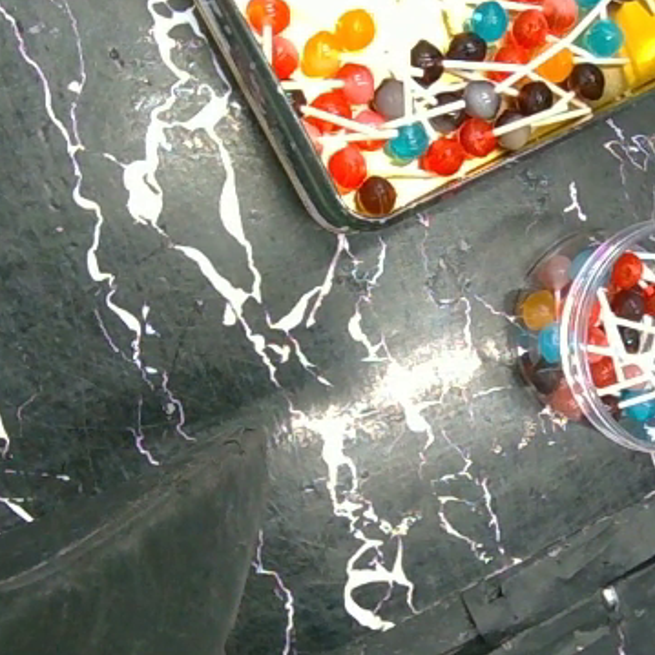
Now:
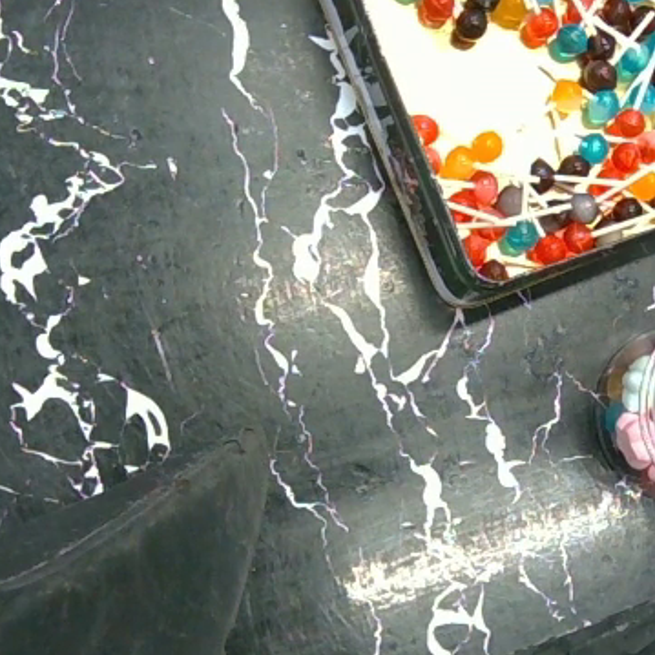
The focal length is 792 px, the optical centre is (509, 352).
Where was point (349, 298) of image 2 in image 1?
[205, 236]
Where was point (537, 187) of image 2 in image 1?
[421, 79]
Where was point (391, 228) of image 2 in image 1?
[246, 143]
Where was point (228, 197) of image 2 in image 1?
[27, 122]
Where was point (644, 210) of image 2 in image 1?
[555, 96]
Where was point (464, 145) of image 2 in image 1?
[326, 29]
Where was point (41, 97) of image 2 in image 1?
out of view
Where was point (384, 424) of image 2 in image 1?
[267, 380]
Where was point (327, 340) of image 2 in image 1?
[184, 290]
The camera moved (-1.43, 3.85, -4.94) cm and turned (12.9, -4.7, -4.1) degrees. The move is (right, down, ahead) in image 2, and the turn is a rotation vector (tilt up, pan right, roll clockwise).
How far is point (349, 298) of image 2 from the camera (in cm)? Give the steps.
In image 1: (205, 236)
Lens distortion: small
Without the rotation = (205, 236) rotated by (-12.9, 4.7, 4.1) degrees = (283, 398)
Parallax in y = 398 - 298 = 100 px
Pixels from centre = 398 - 352 = 46 px
Depth = (focal length × move down - pixels from centre × move ahead) / parallax = (792 × 3.85 - 46 × (-4.94)) / 100 = (3049.2 - (-227.24)) / 100 = 3276.44 / 100 = 32.8 cm
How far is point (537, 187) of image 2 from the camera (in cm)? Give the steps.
In image 1: (421, 79)
Lens distortion: small
Without the rotation = (421, 79) rotated by (-12.9, 4.7, 4.1) degrees = (502, 265)
Parallax in y = 265 - 187 = 78 px
Pixels from centre = 265 - 352 = -87 px
Depth = (focal length × move down - pixels from centre × move ahead) / parallax = (792 × 3.85 - (-87) × (-4.94)) / 78 = (3049.2 - 429.78) / 78 = 2619.42 / 78 = 33.6 cm
